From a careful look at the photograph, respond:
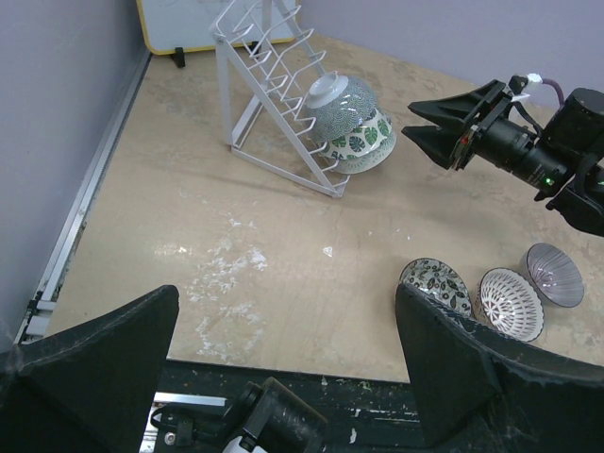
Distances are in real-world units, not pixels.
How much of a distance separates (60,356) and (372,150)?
0.514 meters

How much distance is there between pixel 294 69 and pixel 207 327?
532mm

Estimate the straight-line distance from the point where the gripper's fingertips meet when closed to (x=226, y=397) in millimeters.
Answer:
354

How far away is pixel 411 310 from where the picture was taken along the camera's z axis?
0.126 meters

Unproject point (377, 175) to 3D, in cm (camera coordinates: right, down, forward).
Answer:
(13.0, -10.0, 66.8)

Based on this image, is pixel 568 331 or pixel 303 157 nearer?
pixel 303 157

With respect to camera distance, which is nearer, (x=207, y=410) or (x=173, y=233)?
(x=207, y=410)

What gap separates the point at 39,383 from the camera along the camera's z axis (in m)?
0.071

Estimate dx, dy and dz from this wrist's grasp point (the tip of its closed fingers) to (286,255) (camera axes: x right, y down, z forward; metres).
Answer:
(-0.022, 0.013, 0.396)

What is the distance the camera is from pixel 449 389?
93 mm

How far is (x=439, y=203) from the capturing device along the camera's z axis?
68.0cm

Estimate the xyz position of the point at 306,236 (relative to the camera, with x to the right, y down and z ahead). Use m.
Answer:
(-0.001, 0.010, 0.569)

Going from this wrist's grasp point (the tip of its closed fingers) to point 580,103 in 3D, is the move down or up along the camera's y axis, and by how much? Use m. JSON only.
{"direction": "up", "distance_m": 0.160}

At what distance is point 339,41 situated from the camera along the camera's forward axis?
821mm

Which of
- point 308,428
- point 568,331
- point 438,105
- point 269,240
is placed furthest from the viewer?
point 568,331

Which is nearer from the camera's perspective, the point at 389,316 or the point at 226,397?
the point at 226,397

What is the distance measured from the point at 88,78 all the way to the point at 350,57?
0.530m

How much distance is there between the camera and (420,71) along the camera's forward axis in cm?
85.9

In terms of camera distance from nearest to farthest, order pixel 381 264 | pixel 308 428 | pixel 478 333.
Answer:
pixel 478 333 → pixel 308 428 → pixel 381 264

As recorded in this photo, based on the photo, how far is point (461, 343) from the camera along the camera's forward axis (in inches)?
3.37

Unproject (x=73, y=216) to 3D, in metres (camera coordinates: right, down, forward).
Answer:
(-0.320, -0.018, 0.498)

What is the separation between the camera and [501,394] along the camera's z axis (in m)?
0.069

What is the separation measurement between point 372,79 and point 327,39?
0.140 m

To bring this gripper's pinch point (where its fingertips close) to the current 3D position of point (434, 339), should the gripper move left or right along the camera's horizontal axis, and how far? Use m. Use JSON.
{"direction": "right", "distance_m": 0.044}

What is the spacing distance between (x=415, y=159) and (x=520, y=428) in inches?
27.46

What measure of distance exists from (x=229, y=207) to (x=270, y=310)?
0.544ft

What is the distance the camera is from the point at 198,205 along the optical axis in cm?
53.9
